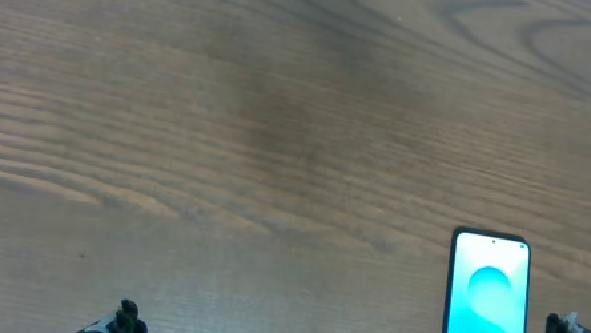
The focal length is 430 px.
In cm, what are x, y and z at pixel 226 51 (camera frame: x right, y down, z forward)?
(-5.9, -10.1, 39.6)

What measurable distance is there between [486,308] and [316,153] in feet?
0.66

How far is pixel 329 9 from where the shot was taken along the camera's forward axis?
417 millimetres

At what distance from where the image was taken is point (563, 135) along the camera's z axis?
16.23 inches

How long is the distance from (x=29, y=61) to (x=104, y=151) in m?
0.09

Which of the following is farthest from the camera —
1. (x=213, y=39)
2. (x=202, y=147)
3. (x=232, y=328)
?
(x=213, y=39)

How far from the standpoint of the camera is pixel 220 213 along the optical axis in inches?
14.22

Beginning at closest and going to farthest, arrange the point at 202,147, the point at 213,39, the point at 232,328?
1. the point at 232,328
2. the point at 202,147
3. the point at 213,39

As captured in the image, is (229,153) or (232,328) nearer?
(232,328)

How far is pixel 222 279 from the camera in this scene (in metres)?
0.35

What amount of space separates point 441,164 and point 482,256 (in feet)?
0.30

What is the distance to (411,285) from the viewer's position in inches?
14.21

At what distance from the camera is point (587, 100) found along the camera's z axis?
1.394ft

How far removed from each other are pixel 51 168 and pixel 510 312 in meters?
0.40

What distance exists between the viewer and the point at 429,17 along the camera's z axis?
42.8cm

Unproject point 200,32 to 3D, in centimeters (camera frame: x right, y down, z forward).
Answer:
(-8.2, -11.7, 39.8)

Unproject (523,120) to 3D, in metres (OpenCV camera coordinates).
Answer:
(0.228, -0.046, 0.411)

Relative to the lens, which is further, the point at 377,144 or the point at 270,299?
the point at 377,144

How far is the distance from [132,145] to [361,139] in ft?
0.63

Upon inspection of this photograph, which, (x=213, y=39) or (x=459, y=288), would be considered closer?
(x=459, y=288)

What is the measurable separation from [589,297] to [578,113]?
0.19 metres

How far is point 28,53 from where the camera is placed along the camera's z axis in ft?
1.24

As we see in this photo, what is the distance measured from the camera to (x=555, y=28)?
0.44 metres
